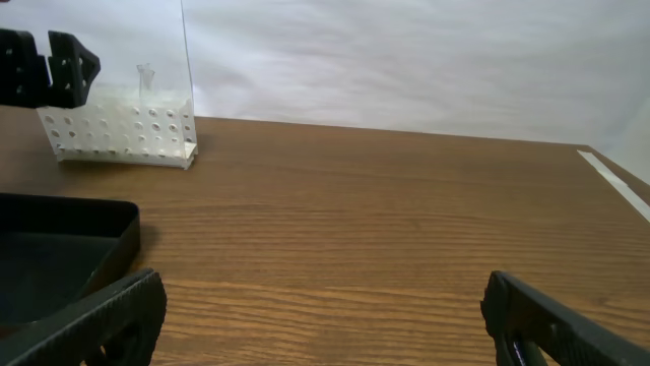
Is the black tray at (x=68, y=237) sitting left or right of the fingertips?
Going by the photo, left.
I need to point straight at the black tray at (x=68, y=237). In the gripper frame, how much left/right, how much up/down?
The gripper should go 26.3cm left and 13.1cm down.
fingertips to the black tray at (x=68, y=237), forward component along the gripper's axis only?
Roughly 19.2cm.
